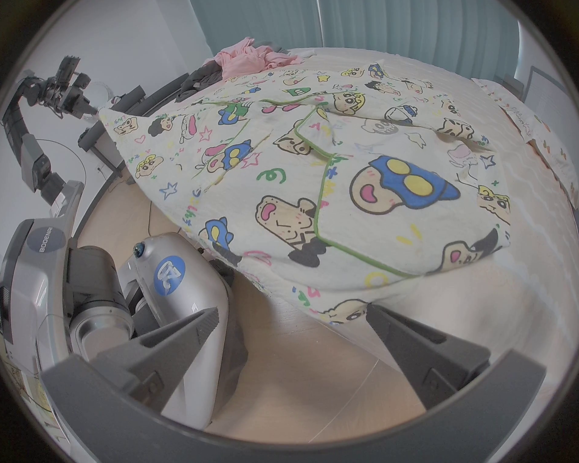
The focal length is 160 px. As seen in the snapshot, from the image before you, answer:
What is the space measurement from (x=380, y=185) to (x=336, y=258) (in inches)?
1.87

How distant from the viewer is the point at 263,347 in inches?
15.66

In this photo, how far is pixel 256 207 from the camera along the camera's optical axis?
0.111m

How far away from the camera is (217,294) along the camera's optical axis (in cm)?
29.3

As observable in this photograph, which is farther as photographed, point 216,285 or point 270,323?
point 270,323

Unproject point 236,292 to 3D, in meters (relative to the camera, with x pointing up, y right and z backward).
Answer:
(-0.202, -0.177, -0.487)

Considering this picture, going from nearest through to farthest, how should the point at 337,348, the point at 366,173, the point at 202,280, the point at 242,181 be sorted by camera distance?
the point at 366,173 < the point at 242,181 < the point at 202,280 < the point at 337,348

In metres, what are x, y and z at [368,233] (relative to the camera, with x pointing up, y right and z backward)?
(-0.001, 0.040, -0.076)

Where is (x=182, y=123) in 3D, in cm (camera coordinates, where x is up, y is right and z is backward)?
(15.7, -15.5, -17.2)

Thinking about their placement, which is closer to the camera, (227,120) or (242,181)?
(242,181)

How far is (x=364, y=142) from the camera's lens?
4.79 inches

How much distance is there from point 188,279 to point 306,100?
0.369m

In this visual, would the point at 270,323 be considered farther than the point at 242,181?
Yes

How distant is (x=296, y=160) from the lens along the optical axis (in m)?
0.110

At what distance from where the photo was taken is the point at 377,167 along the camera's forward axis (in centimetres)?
8.1

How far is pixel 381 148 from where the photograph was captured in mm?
100

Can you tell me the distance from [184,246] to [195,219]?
0.280 m

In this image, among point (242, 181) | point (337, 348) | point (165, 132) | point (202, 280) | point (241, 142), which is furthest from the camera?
point (337, 348)

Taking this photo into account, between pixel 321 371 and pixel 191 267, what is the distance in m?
0.453

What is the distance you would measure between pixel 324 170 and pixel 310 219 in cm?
3.4

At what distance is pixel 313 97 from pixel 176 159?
0.182 meters

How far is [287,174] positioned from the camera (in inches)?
4.24

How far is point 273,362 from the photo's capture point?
0.377 metres
